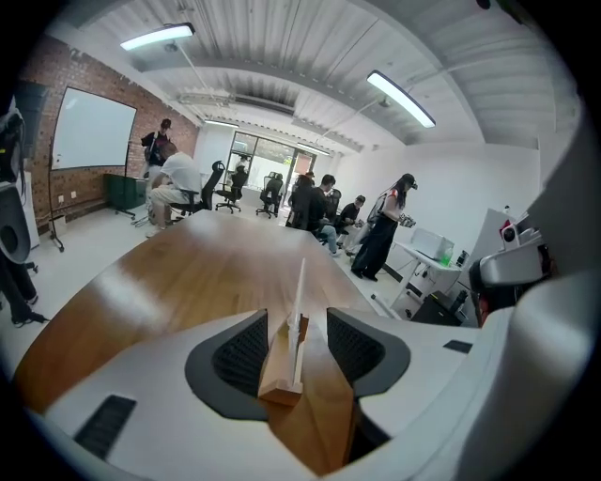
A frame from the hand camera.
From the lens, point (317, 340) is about 21.4 centimeters away.
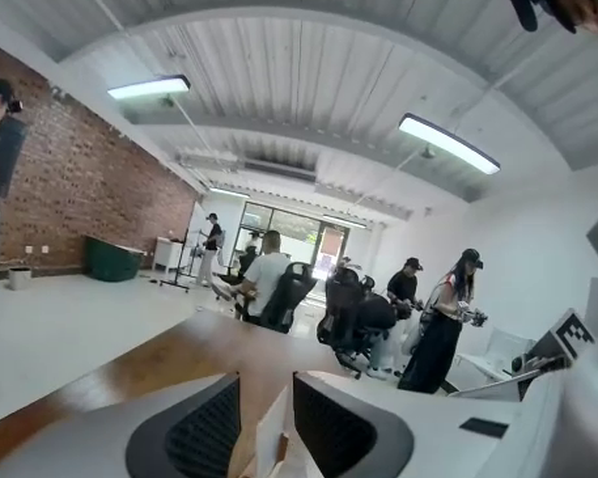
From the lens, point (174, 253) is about 420.8 centimeters away.
